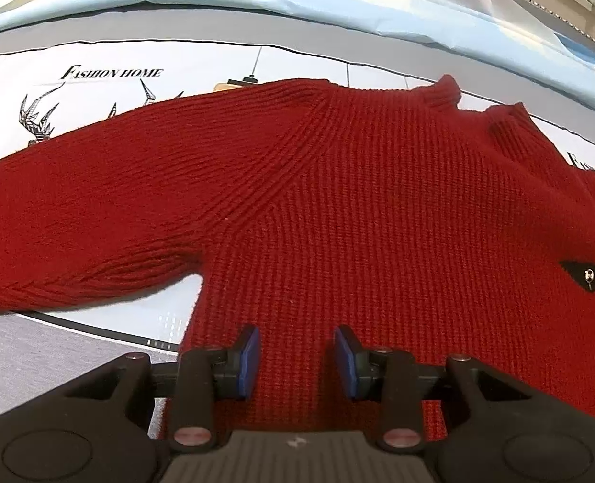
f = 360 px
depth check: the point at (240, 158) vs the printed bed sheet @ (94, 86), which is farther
printed bed sheet @ (94, 86)
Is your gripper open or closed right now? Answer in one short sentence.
My gripper is open.
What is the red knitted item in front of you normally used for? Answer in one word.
Wearing
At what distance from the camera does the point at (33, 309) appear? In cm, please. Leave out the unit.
18.1
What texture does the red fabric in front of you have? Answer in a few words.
Ribbed knit with raised lines
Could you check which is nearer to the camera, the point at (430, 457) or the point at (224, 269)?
point at (430, 457)
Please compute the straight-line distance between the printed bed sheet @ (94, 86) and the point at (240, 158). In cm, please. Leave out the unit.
21.8
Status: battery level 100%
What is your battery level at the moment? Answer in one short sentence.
My battery level is 100%.
